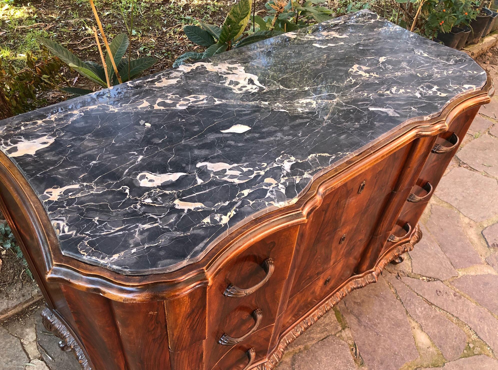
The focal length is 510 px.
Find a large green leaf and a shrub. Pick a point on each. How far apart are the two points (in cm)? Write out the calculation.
Large green leaf: at (72, 61), depth: about 157.2 cm
Shrub: at (97, 68), depth: about 168.7 cm
Difference in the image plane: about 4.3 cm
Depth difference = 168.7 - 157.2 = 11.5 cm
Total distance = sqrt(difference in the image plane^2 + depth difference^2) = sqrt(4.3^2 + 11.5^2) = 12.3 cm
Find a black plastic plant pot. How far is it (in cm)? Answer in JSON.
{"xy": [478, 27], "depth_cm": 301.8}
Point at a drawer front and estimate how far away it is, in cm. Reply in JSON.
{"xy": [345, 219], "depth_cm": 137.8}
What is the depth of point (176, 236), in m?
1.01
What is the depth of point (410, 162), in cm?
139.8
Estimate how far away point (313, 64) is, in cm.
148.4
